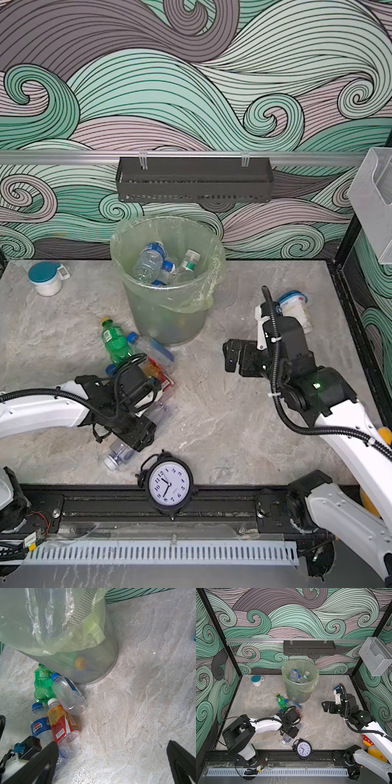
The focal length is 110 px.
- How far are you from the blue plug at (19, 748)? Measure from the fingertips. I need it in centimeters. No need to be exact.
- 24cm
